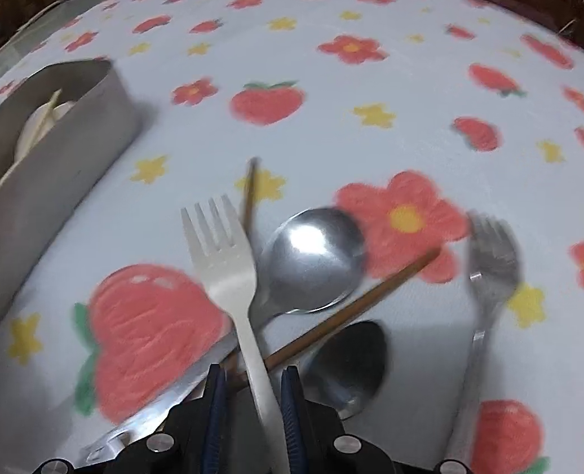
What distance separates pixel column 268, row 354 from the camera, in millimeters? ~137 mm
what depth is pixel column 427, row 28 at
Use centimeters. ~30 cm
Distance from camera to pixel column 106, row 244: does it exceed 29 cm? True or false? false
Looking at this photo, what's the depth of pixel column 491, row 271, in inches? ~5 in
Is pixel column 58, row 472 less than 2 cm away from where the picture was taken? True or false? false
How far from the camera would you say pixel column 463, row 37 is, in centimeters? ~29 cm
